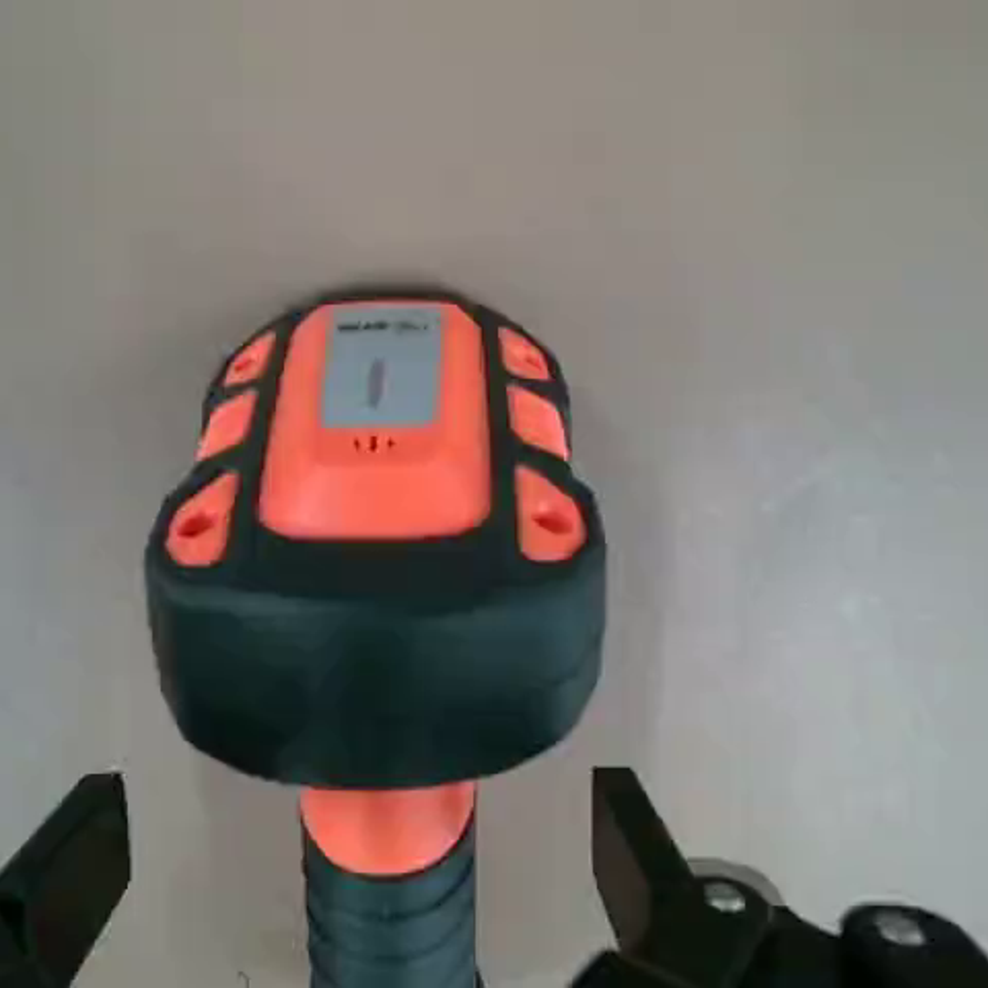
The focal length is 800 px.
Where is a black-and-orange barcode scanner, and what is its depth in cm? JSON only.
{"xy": [373, 540], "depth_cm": 11.0}
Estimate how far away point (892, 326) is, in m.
0.174
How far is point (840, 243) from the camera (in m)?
0.170
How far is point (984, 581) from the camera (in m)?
0.186
